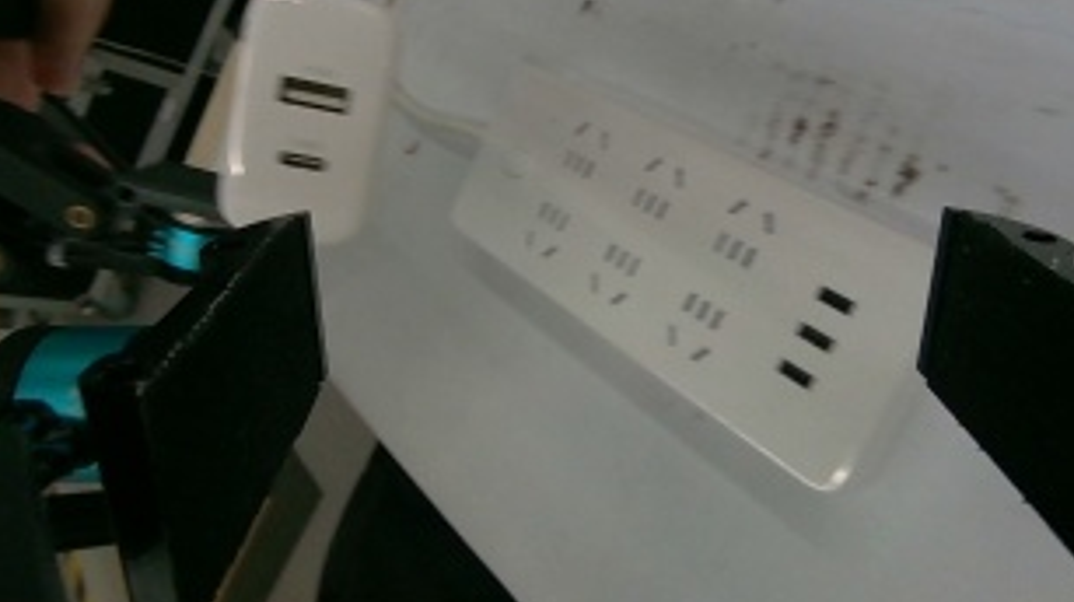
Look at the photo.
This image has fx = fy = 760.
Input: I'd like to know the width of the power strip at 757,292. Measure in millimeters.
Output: Approximately 86 millimetres.
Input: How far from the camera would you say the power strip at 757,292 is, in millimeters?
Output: It's 269 millimetres away.
